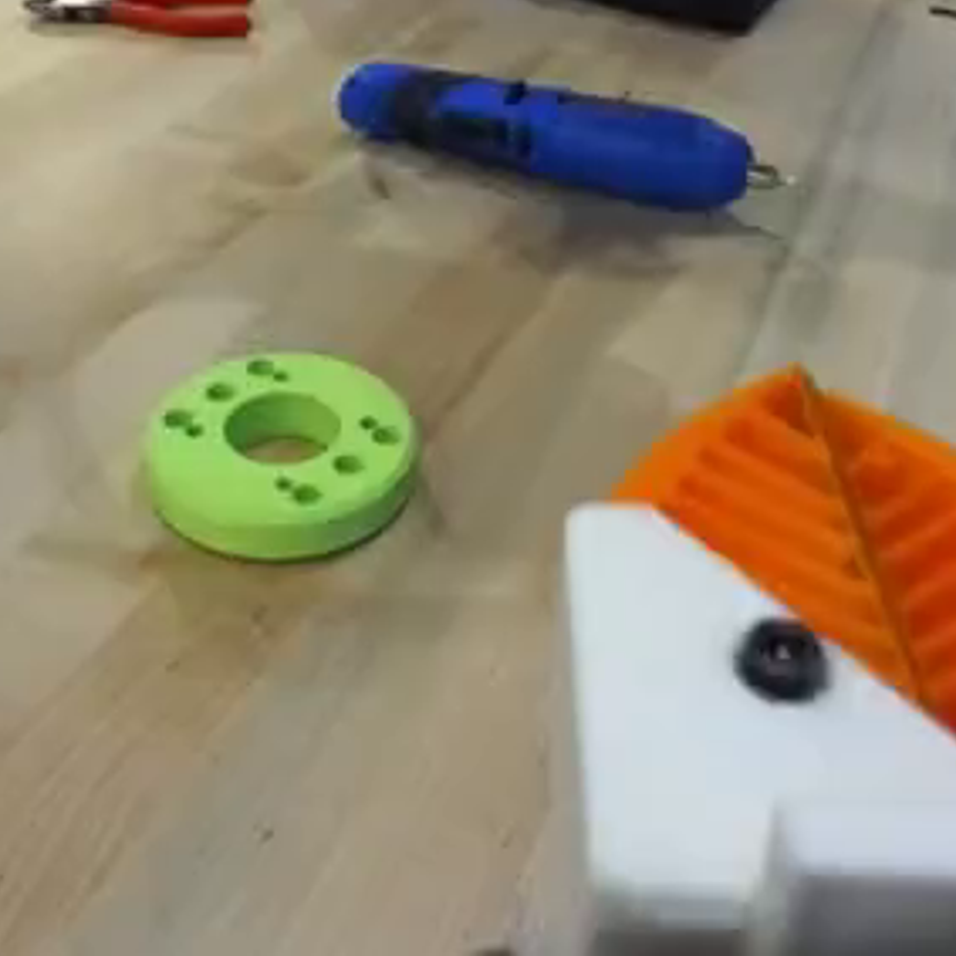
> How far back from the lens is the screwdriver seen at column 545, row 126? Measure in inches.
22.9 in
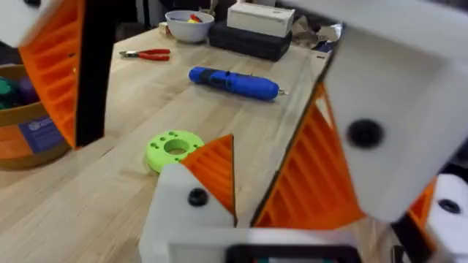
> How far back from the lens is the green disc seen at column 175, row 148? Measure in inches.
16.7 in
